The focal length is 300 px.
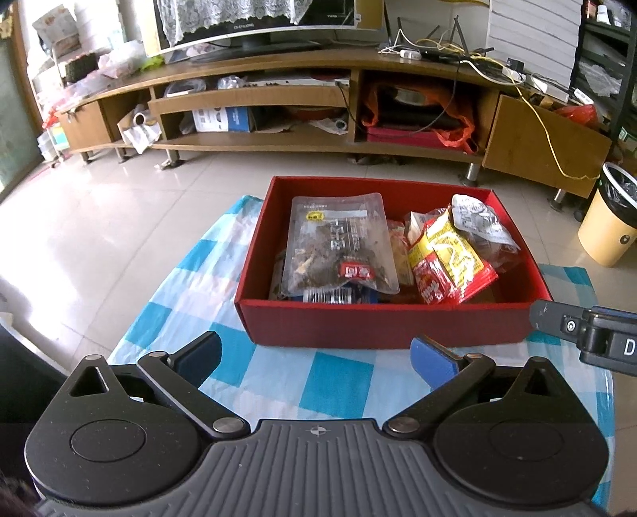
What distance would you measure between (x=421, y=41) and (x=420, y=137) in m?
0.39

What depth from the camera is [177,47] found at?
0.80 m

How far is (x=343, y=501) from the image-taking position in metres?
0.04

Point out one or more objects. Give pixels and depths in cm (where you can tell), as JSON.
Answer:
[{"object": "long wooden TV stand", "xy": [319, 115], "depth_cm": 93.4}, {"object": "red-and-yellow bag", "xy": [450, 259], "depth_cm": 24.2}, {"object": "red box", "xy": [382, 324], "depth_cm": 22.8}, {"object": "silver-white pack", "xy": [478, 219], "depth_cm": 23.5}, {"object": "blue-and-white checked cloth", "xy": [339, 378], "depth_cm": 24.8}, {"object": "yellow bin", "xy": [609, 219]}]

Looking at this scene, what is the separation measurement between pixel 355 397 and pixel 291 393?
5.5cm

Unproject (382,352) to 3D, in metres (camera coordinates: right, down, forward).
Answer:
(0.059, 0.077, 0.262)

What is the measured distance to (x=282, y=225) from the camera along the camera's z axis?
351mm

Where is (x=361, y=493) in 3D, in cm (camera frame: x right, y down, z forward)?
(0.8, 3.9, 4.0)

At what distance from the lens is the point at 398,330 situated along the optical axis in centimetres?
23.3

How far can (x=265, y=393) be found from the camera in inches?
9.49

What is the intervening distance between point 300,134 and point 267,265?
2.412 feet

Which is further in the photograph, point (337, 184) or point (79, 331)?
point (79, 331)

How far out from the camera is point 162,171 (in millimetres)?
1037

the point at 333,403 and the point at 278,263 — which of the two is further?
the point at 278,263

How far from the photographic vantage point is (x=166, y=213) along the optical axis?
33.85 inches

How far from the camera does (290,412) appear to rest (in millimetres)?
230

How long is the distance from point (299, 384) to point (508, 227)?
0.28 m

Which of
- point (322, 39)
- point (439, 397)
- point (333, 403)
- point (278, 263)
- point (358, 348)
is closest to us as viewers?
point (439, 397)
